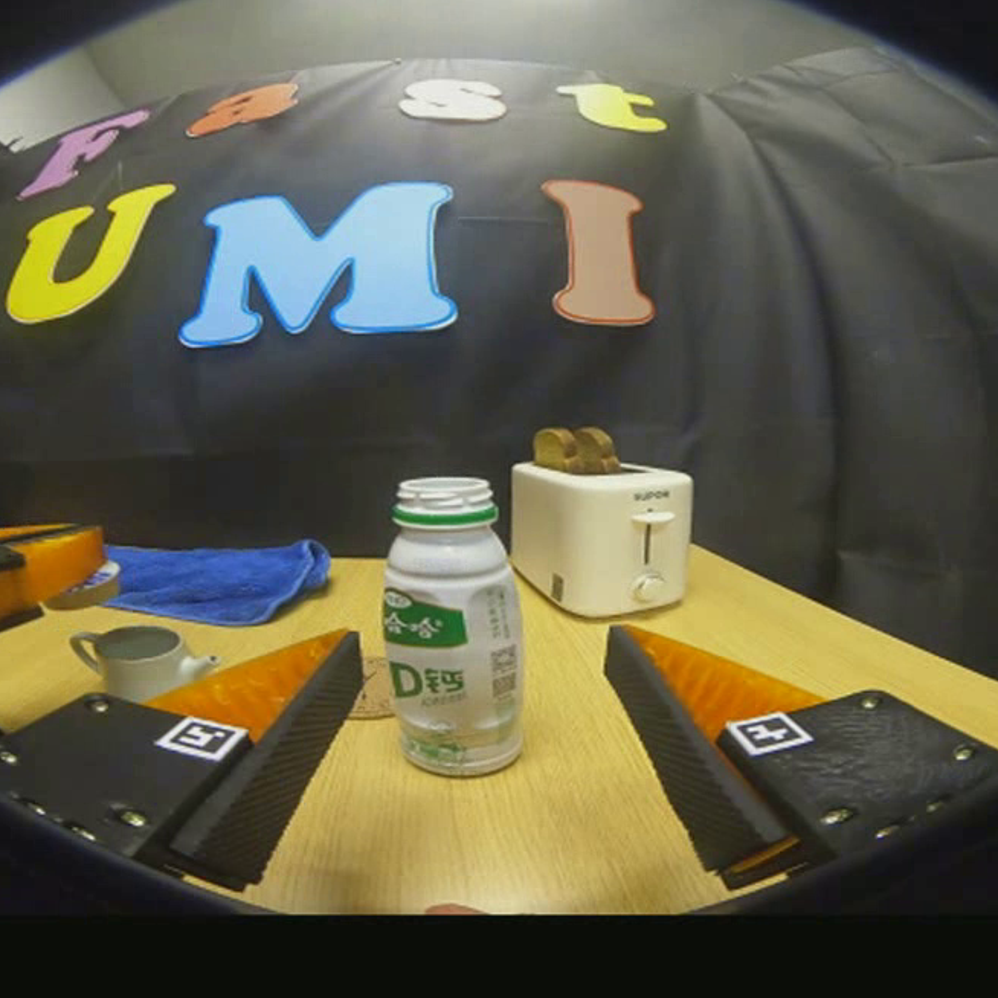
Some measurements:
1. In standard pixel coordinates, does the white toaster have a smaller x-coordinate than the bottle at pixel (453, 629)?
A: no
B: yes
A
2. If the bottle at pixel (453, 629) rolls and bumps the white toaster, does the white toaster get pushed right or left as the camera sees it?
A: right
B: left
A
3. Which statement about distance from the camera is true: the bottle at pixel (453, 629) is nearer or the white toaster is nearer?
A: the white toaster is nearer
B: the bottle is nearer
B
